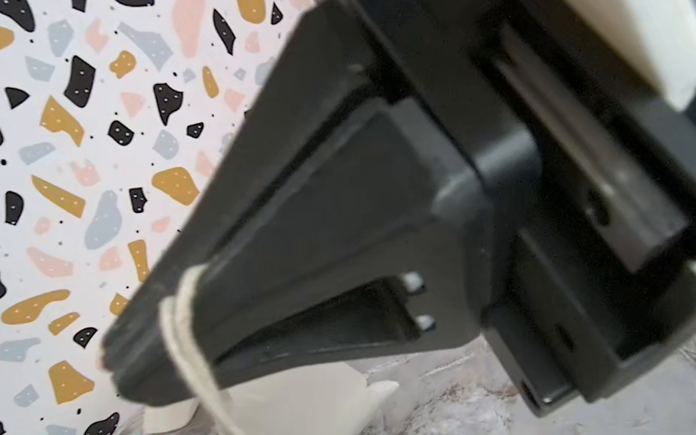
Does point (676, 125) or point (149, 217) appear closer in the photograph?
point (676, 125)

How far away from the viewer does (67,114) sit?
0.548m

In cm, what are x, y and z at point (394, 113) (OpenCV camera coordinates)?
(0.7, -1.4, 8.0)

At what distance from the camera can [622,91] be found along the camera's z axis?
73mm

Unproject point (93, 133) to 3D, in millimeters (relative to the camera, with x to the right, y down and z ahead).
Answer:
(-267, -78, 567)

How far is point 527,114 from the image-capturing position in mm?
80

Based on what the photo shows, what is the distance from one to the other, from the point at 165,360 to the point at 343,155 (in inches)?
2.05

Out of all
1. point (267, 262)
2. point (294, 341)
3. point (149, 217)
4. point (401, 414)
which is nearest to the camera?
point (267, 262)

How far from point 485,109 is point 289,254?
39 millimetres

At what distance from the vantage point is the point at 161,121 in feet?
2.039

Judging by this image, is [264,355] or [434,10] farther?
[264,355]

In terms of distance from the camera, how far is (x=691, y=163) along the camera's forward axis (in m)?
0.067

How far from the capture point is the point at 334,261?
8.3 centimetres

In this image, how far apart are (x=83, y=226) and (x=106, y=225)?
2.4cm

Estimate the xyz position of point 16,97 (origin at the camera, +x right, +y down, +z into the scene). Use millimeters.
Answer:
(-309, -100, 513)

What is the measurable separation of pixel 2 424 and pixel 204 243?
1.851 feet

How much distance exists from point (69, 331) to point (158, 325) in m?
0.543

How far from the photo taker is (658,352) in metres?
0.079

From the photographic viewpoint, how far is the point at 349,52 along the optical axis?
0.089 metres

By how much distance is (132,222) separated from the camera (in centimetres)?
60.5

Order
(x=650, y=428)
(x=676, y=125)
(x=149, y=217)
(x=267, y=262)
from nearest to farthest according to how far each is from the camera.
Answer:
(x=676, y=125), (x=267, y=262), (x=650, y=428), (x=149, y=217)

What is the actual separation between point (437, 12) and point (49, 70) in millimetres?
548

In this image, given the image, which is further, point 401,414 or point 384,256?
point 401,414
